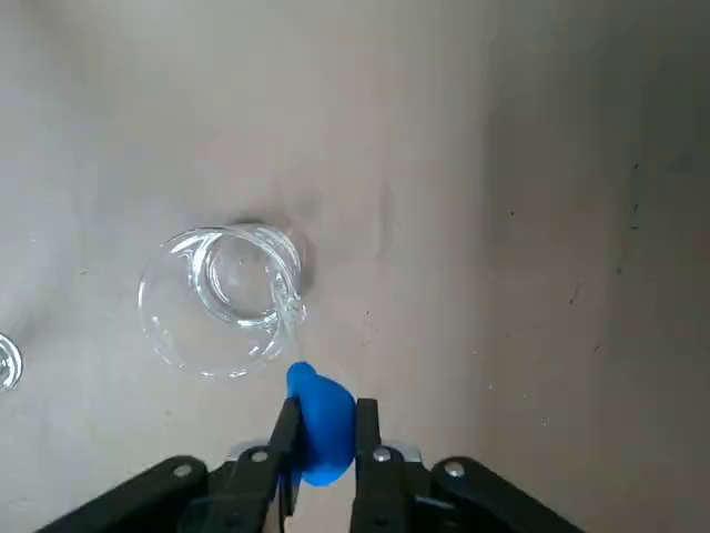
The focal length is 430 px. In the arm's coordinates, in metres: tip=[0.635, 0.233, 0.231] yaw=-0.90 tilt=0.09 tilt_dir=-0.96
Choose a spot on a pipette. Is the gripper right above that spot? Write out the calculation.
Pipette: pixel (320, 426)
Spot straight below the gripper: (332, 419)
Offset right in the image ≈ -0.004 m
Offset up in the image ≈ 0.006 m
Image right, in the arm's axes = (cos(yaw), sin(yaw)) = (cos(-0.90), sin(-0.90)) = (0.622, -0.783)
Image up, in the arm's axes = (-sin(yaw), cos(yaw)) = (0.783, 0.622)
Move = offset right × image right + offset up × image up = -0.004 × (0.622, -0.783) + 0.006 × (0.783, 0.622) = (0.002, 0.007) m
New position = tip + move = (0.635, 0.233) + (0.002, 0.007) = (0.637, 0.240) m
Distance to move = √(0.002² + 0.007²) = 0.007 m
Lined up (within 0.02 m)? 0.007 < 0.02, so yes
